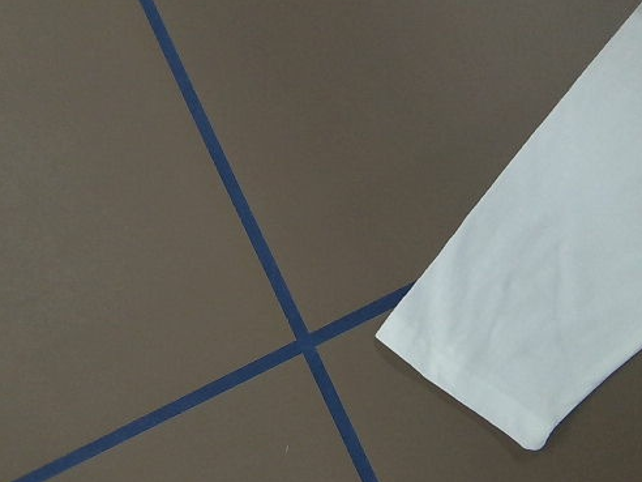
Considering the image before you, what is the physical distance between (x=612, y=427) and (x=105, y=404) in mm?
347

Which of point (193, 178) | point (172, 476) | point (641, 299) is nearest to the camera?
point (641, 299)

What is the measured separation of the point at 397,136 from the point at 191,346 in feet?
0.693

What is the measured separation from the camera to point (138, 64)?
0.485m

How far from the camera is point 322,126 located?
0.450 meters

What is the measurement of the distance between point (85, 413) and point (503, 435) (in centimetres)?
29.4

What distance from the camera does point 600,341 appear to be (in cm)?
39.0

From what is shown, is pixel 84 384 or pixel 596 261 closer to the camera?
pixel 596 261

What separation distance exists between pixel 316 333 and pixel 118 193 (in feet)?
0.613

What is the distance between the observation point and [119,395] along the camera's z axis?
436 mm

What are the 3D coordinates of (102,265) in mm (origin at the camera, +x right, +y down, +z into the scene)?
(-164, 19, 458)

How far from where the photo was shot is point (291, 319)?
42.6 centimetres

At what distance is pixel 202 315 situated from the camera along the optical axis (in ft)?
1.435

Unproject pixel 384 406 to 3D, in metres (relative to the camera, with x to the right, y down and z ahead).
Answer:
(0.043, 0.112, 0.405)

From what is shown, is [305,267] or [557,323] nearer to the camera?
[557,323]

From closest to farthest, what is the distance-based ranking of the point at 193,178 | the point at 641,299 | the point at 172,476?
the point at 641,299
the point at 172,476
the point at 193,178

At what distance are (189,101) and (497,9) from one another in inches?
9.34

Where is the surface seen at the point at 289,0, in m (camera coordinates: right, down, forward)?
(-0.024, -0.183, 0.474)

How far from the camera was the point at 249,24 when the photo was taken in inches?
18.72

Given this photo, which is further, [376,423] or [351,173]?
[351,173]

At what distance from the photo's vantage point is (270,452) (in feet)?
1.349

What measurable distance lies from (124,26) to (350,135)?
0.675 feet

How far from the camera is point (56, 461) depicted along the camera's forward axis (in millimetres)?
435
